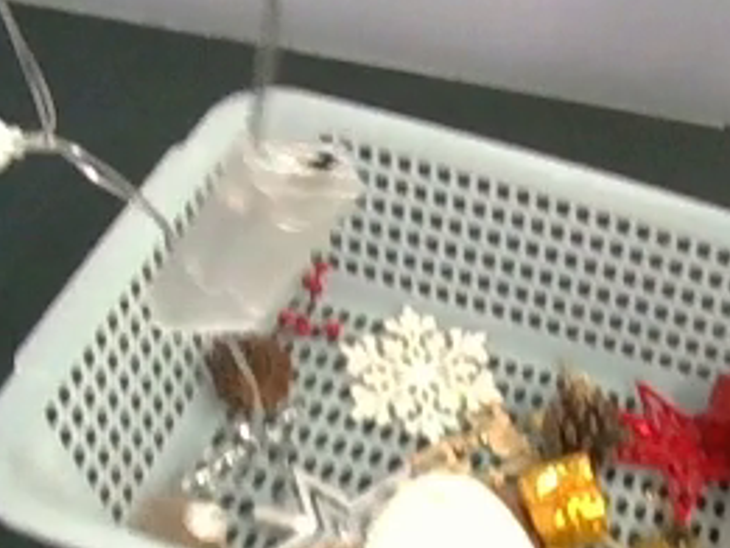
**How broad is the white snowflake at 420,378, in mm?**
85 mm

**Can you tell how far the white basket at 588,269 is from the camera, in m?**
0.566 m

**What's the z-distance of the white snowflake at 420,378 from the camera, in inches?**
22.5 in

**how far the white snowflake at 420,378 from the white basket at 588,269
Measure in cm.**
10.3 cm

